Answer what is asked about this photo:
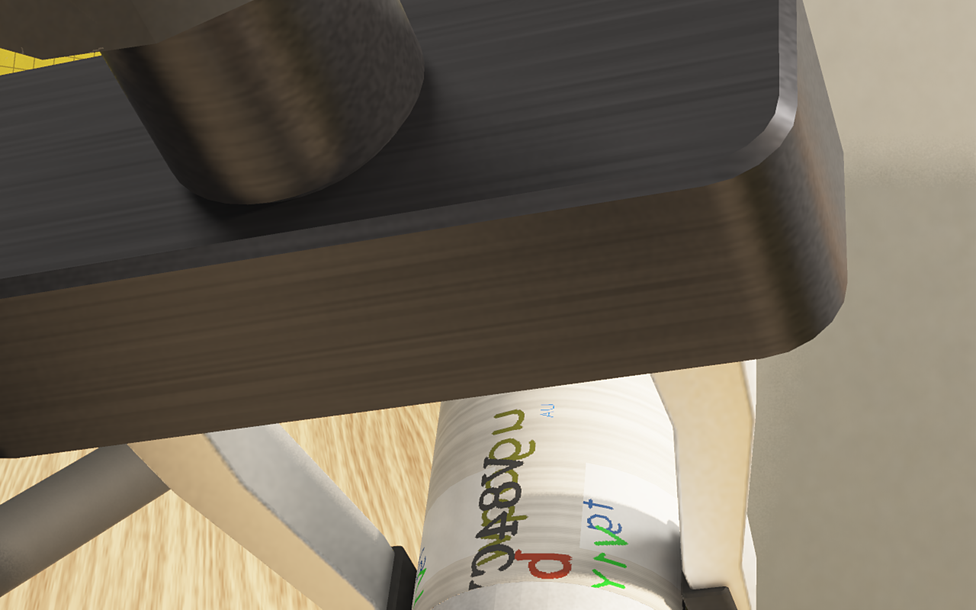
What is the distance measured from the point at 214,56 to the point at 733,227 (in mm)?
77

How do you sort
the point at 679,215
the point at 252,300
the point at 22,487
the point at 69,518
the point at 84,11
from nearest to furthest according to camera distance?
the point at 84,11 < the point at 679,215 < the point at 252,300 < the point at 69,518 < the point at 22,487

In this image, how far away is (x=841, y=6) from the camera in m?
2.573

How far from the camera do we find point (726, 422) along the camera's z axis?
349 millimetres

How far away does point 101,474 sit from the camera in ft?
1.925

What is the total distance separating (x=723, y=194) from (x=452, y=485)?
14.6cm

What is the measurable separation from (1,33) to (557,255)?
0.278ft

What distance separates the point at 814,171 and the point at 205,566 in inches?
22.85

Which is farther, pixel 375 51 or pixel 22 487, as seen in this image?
pixel 22 487

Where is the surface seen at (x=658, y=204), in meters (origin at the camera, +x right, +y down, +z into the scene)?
(0.024, -0.014, 0.286)

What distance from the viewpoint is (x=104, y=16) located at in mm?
257

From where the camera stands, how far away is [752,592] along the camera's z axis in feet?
1.306

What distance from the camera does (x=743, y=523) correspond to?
1.223ft

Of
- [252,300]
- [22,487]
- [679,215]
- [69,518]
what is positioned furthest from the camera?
[22,487]

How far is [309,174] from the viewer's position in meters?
0.299

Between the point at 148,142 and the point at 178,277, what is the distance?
0.030m

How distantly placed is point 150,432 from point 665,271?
9.5 cm

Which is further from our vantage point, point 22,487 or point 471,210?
point 22,487

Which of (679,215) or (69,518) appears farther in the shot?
(69,518)

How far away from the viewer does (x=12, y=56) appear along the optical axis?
1239 mm

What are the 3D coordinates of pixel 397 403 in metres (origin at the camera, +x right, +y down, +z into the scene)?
(-0.014, 0.016, 0.326)

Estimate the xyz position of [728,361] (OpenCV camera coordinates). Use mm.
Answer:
(37, 9, 310)

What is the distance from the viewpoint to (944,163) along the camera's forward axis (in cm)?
250.8
